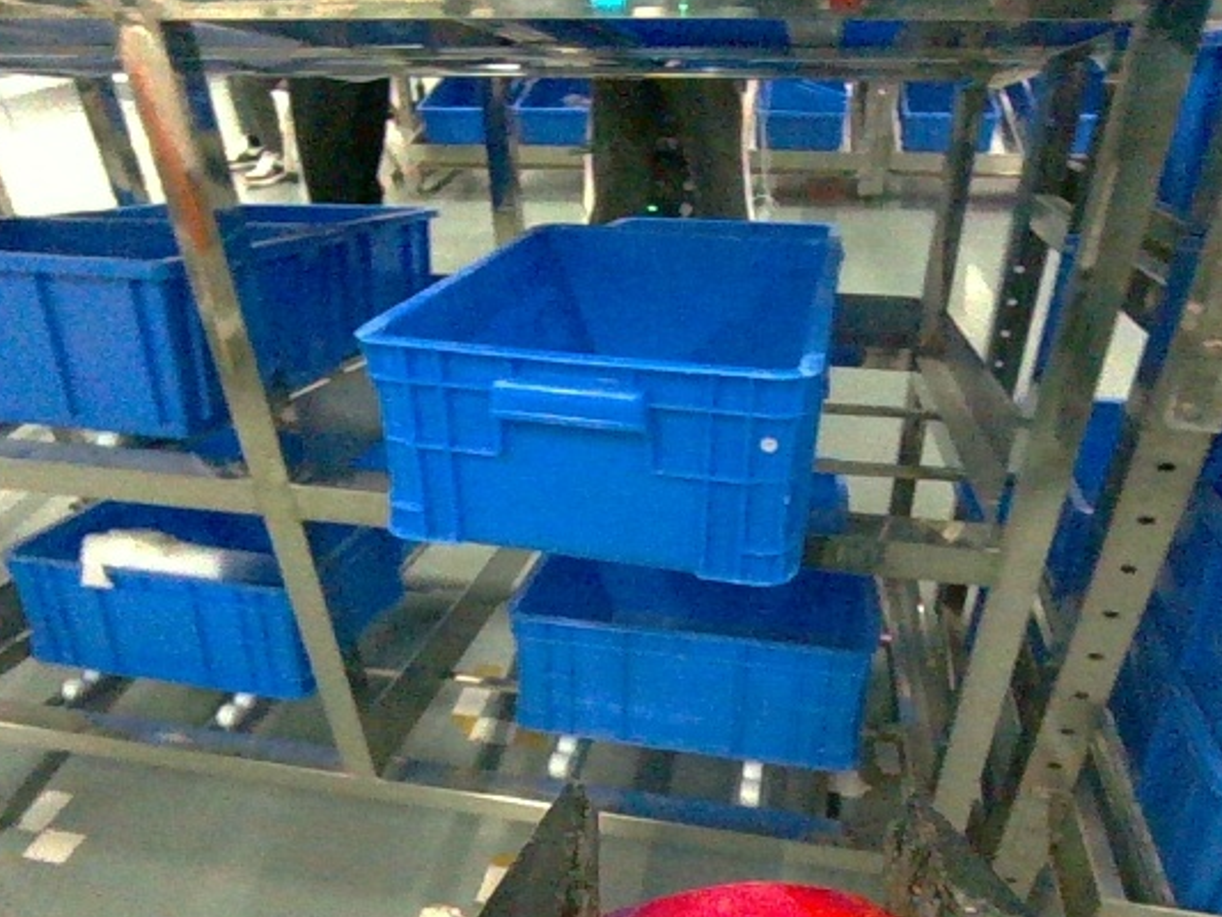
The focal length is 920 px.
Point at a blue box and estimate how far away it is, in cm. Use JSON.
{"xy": [205, 633], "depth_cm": 116.2}
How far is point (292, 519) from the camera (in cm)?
85.0
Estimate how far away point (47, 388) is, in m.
0.90
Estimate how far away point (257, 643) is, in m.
1.15
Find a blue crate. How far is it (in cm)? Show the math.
Location: (668, 661)
Opposite edges: (515, 634), (868, 675)
Apparent size = √((868 − 515)² + (675 − 634)²) = 355 px
True size ≈ 40.2 cm
Distance = focal length × true size / apparent size = 920 × 40.2 / 355 = 104.2 cm
